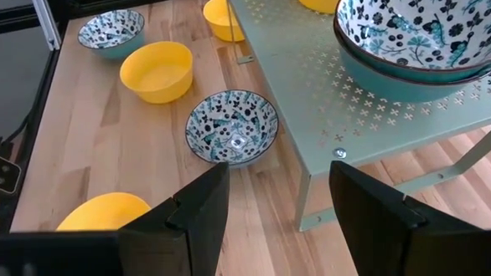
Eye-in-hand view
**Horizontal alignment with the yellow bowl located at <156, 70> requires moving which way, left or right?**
left

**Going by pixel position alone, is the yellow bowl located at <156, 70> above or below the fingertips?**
above

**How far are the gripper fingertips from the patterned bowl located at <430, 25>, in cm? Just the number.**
21.7

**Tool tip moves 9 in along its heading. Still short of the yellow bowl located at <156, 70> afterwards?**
yes

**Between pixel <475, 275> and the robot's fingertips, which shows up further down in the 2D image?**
pixel <475, 275>

